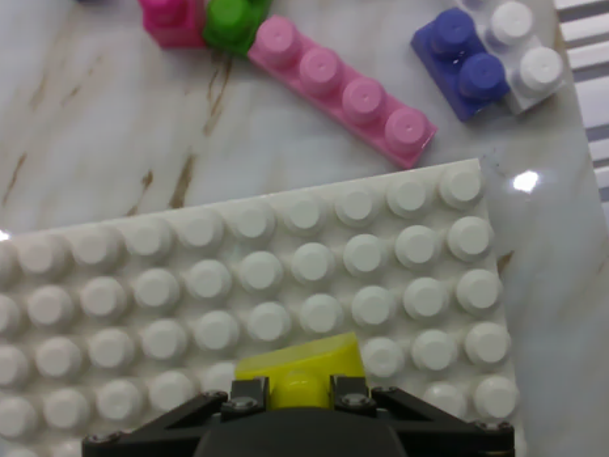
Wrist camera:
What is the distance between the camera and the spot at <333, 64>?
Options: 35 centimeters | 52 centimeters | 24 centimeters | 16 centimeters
35 centimeters
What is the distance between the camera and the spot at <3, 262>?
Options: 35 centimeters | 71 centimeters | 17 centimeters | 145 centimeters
35 centimeters
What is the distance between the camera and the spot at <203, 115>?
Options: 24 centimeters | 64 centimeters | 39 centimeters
39 centimeters
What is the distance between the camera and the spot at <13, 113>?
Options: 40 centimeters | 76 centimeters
40 centimeters
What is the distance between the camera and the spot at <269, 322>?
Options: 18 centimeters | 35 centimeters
35 centimeters
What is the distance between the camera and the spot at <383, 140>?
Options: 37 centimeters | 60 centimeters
37 centimeters
